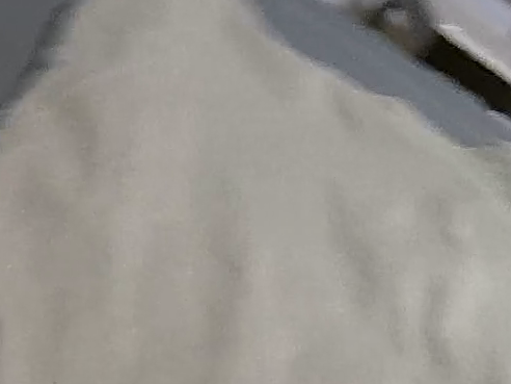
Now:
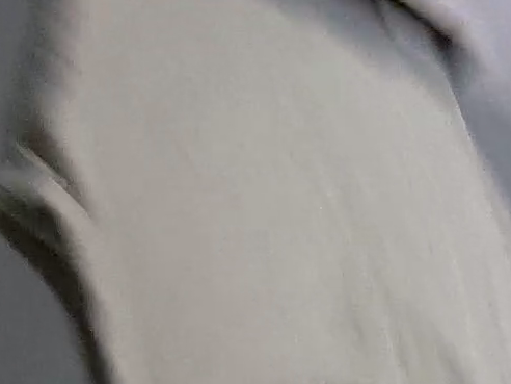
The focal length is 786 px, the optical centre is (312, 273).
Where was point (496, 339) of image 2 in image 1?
out of view
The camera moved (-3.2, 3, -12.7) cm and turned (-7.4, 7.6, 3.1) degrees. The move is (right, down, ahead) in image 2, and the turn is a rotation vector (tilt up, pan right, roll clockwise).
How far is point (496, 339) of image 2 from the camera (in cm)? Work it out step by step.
Match in image 1: out of view, so can't triangulate
Estimated depth ~ 42.8 cm
